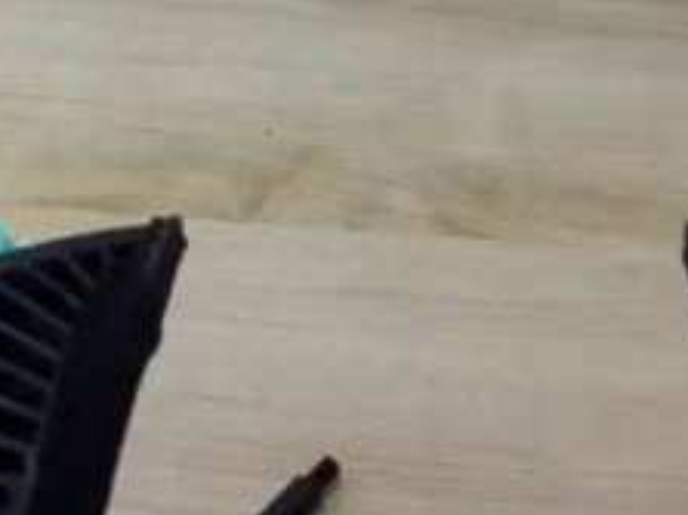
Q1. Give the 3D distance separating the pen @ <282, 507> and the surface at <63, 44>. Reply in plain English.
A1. The 3D distance between the pen @ <282, 507> and the surface at <63, 44> comes to 25.6 cm.

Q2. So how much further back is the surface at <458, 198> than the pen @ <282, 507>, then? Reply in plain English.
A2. The depth gap between the pen @ <282, 507> and the farther surface at <458, 198> is 9.4 cm.

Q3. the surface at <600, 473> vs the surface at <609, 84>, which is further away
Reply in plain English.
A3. When the surface at <600, 473> and the surface at <609, 84> are compared by camera distance, the farther is the surface at <609, 84>.

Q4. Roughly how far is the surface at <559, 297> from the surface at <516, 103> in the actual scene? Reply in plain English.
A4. A string stretched from the surface at <559, 297> to the surface at <516, 103> would measure 10.6 cm.

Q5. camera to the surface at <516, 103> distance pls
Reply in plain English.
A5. The surface at <516, 103> has a depth from the camera of 45.4 cm.

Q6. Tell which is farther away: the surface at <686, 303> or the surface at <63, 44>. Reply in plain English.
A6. Depth comparison of the surface at <686, 303> and the surface at <63, 44>: the farther is the surface at <63, 44>.

